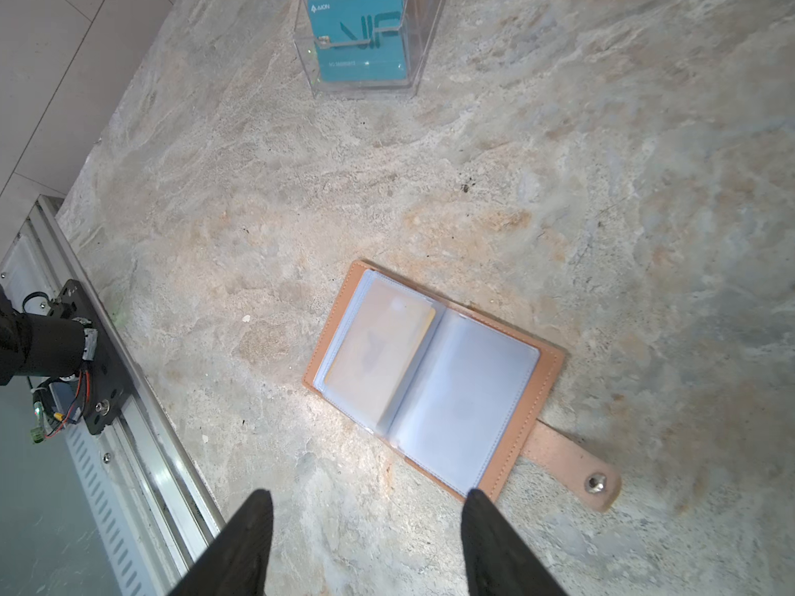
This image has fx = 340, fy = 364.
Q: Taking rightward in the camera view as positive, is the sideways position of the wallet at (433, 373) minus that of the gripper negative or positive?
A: positive
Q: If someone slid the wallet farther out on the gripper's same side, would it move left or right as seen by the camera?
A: right
